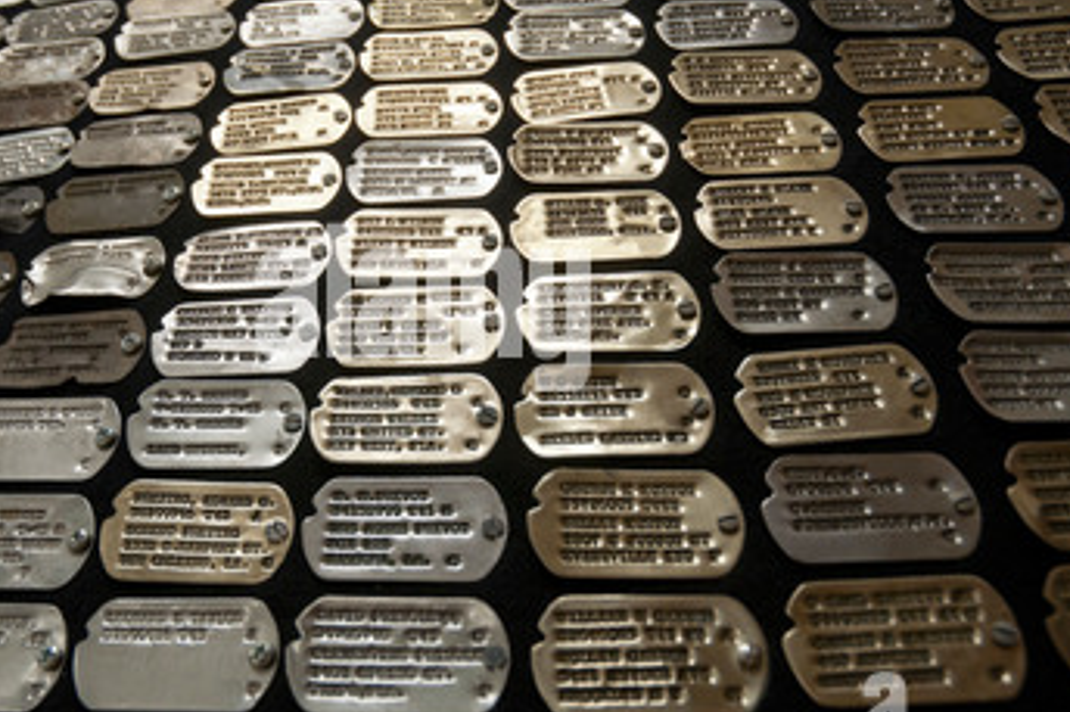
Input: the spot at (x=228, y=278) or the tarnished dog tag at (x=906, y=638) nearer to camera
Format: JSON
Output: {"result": "tarnished dog tag at (x=906, y=638)"}
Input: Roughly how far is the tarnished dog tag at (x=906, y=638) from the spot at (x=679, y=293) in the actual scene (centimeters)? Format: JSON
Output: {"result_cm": 9.5}
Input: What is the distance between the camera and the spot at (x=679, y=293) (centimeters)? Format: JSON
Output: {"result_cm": 27.2}
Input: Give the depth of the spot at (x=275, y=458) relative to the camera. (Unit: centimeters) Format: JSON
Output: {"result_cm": 26.2}
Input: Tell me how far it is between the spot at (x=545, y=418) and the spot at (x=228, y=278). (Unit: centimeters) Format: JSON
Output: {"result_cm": 9.7}
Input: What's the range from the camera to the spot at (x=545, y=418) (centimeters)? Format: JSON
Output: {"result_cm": 25.7}
